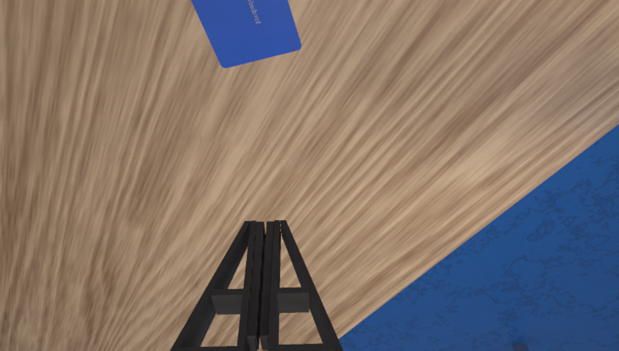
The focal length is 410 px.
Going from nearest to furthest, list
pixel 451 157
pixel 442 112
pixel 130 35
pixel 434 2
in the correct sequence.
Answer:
pixel 434 2 → pixel 130 35 → pixel 442 112 → pixel 451 157

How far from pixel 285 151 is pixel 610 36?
21.3 centimetres

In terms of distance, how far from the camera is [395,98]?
0.897 feet

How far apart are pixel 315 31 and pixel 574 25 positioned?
0.148 meters

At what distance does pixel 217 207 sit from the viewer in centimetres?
35.3

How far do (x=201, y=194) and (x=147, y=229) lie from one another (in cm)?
7.5

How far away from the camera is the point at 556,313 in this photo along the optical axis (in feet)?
5.828

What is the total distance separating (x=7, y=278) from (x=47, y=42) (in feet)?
1.024

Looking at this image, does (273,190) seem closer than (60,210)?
Yes

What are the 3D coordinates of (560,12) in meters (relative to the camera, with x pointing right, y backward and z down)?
(0.140, -0.232, -0.091)

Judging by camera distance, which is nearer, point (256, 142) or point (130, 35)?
point (130, 35)

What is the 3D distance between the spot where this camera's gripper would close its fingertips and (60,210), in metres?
0.330

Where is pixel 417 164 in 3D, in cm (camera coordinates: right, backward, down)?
(8.0, -30.9, -0.8)

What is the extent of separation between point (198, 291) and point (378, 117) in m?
0.280

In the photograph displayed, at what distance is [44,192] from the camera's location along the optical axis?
35.4cm

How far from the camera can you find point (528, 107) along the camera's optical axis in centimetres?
27.2

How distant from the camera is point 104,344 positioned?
53.6 centimetres

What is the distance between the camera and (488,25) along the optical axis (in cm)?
23.9

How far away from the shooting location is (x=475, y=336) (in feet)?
6.367

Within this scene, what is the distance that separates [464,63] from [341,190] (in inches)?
5.15

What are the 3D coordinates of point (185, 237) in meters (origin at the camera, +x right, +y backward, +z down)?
(-0.114, -0.382, 0.057)

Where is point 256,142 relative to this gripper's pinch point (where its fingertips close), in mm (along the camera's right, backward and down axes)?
(-27, -191, -38)

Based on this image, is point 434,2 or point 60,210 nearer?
point 434,2

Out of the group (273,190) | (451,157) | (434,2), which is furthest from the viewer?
(273,190)

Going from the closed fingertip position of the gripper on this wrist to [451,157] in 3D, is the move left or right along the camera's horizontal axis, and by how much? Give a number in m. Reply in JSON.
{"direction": "right", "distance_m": 0.116}

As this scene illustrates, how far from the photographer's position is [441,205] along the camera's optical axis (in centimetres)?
33.5
